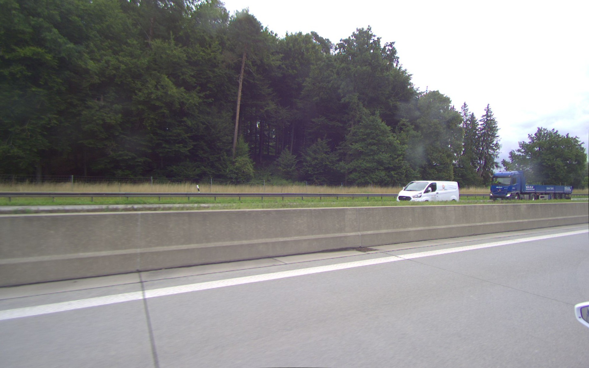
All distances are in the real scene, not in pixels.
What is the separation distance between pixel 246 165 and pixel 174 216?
143 feet

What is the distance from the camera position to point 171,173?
46.2m

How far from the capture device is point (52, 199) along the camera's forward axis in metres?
18.6

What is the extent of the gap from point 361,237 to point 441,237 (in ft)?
9.75

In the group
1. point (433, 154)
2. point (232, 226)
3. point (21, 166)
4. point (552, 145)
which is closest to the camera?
point (232, 226)

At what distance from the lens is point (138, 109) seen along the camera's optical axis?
45.4 meters

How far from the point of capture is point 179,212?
5.57 m

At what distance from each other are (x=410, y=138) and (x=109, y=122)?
153 feet

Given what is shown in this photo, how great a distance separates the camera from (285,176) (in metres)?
54.3

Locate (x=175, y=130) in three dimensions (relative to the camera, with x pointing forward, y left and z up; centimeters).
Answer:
(4125, 1664, 731)

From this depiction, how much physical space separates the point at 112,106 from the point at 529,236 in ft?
135

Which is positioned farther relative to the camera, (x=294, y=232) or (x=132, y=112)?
(x=132, y=112)

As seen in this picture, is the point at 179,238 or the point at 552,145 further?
the point at 552,145

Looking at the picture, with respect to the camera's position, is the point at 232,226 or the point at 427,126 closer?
the point at 232,226

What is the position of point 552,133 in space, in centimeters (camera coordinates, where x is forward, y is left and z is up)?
(7667, -6500, 1285)

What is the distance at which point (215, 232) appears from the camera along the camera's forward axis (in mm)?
5924

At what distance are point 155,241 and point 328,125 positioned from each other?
56961mm

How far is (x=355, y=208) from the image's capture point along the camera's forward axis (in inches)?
307

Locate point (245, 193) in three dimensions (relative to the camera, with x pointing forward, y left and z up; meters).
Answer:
(24.82, 4.17, -0.57)

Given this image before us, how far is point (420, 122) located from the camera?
189 feet

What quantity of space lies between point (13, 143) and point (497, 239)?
4540 centimetres

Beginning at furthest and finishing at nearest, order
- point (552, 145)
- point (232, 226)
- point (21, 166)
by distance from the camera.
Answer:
point (552, 145), point (21, 166), point (232, 226)

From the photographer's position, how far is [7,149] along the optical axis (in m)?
33.7
